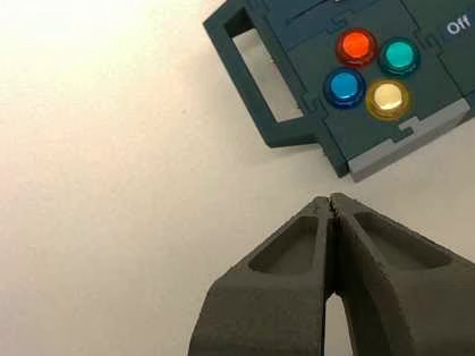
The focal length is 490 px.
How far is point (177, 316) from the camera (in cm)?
43.8
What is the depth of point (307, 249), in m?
0.101
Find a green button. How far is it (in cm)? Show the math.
Pixel: (400, 57)
Edges: (380, 57), (417, 57)
Size in the image = 417 - 380 = 37 px
Real size ≈ 2.7 cm
Distance = focal length · real size / size in the image = 490 · 2.7 / 37 = 35.8 cm
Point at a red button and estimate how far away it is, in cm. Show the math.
Pixel: (356, 48)
Edges: (337, 47), (376, 47)
Size in the image = 376 - 337 = 39 px
Real size ≈ 3.0 cm
Distance = focal length · real size / size in the image = 490 · 3.0 / 39 = 37.7 cm
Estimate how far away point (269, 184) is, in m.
0.451
